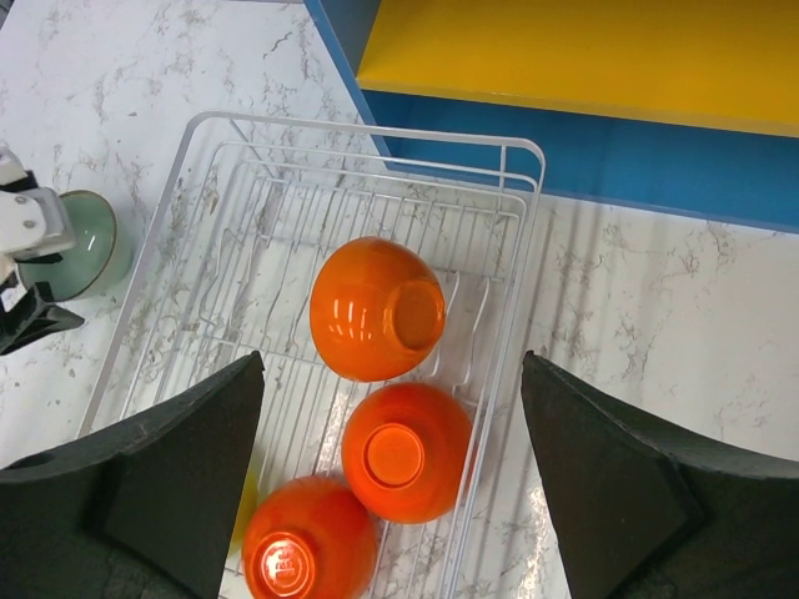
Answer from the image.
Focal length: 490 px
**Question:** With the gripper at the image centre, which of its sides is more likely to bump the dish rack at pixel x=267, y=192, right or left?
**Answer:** Left.

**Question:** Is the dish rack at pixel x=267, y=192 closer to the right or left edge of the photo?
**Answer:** Left.

